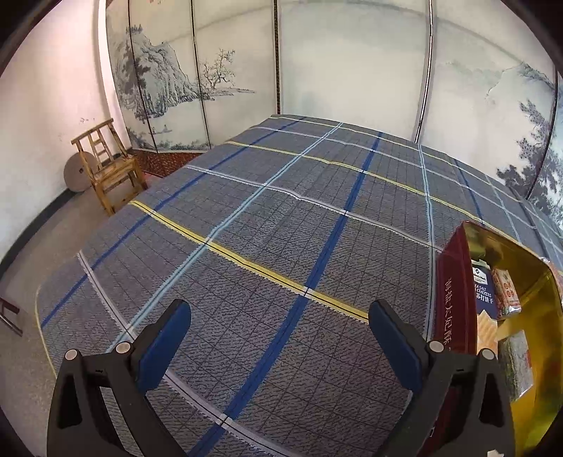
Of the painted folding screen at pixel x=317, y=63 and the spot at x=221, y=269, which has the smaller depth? spot at x=221, y=269
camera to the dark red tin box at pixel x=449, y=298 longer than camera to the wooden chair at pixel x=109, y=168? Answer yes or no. No.
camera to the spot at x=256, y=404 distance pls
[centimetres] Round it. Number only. 10
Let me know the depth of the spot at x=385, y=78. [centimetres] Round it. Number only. 46
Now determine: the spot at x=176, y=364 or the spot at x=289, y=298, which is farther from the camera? spot at x=289, y=298
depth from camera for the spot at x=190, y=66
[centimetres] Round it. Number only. 76
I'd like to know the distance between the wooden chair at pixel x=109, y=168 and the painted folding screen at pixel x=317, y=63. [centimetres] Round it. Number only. 163
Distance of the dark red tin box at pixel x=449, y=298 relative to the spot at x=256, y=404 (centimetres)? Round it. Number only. 16
